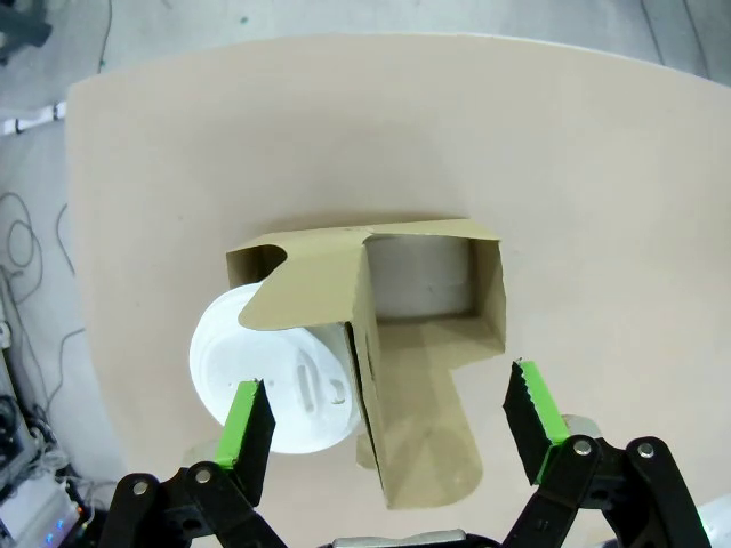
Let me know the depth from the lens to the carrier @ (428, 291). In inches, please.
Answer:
It's about 14.0 inches away.
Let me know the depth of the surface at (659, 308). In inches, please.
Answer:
It's about 14.0 inches away.
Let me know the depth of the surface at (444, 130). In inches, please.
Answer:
It's about 12.8 inches away.
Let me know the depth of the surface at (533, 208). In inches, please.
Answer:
It's about 13.3 inches away.
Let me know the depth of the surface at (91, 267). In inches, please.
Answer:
It's about 13.9 inches away.
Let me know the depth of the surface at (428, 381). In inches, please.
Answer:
It's about 14.6 inches away.
